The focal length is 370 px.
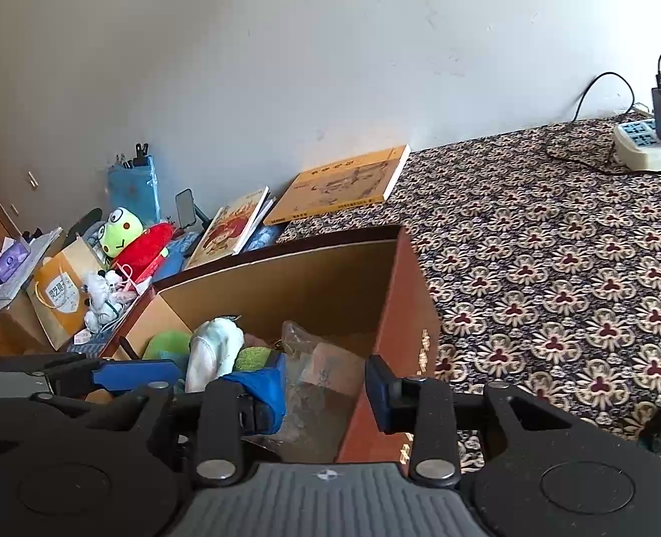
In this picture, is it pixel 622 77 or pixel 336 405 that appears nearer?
pixel 336 405

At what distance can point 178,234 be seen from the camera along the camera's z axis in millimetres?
962

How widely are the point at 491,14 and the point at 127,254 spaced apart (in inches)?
35.68

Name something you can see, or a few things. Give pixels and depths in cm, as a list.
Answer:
- frog plush (121, 236): 85.2 cm

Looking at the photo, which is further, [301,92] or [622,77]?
[301,92]

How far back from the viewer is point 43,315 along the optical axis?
2.523 feet

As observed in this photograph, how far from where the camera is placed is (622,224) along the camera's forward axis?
30.3 centimetres

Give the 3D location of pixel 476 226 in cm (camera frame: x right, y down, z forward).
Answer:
(17.5, -5.0, 42.3)

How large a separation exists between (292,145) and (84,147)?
82.9cm

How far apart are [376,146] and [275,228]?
25.7cm

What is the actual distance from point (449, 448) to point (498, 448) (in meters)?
0.014

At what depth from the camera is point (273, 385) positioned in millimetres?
106

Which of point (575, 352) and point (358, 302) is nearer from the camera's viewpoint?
point (575, 352)

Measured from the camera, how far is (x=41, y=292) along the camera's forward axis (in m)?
0.759

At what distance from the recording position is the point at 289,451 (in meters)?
0.212

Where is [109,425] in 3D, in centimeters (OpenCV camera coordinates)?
(-4.8, 3.4, 6.6)

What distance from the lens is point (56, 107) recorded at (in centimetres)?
96.2

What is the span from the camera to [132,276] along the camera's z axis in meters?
0.789
